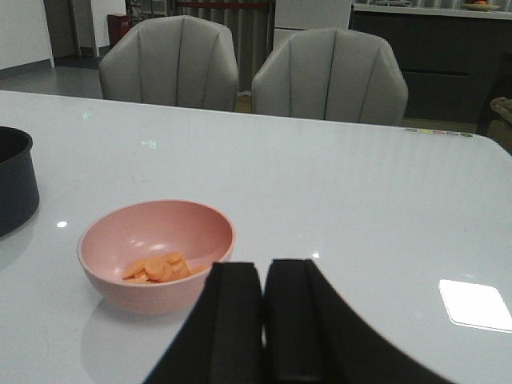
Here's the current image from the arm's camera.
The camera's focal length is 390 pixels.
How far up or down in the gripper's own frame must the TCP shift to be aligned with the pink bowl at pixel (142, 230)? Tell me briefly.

It's 11.8 cm down.

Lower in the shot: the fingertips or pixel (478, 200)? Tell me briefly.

In the shot, the fingertips appear lower than pixel (478, 200).

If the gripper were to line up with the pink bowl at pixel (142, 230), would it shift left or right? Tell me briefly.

Looks like left.

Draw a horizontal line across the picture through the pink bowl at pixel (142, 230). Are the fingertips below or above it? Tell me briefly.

In the picture, the fingertips are below the pink bowl at pixel (142, 230).

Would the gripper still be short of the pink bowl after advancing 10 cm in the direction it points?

Yes.

